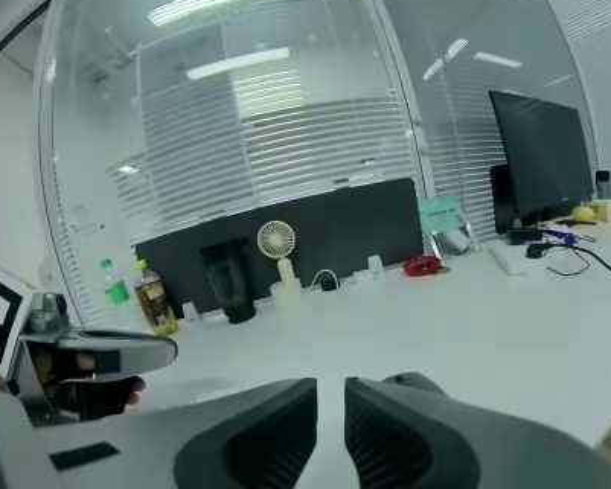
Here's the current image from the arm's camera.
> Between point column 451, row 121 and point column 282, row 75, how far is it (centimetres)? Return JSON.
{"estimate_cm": 54.7}
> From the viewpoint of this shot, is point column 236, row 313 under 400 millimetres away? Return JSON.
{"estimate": false}
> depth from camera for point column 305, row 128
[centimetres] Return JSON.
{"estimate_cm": 64.0}
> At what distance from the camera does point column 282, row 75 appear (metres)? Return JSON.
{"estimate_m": 0.621}
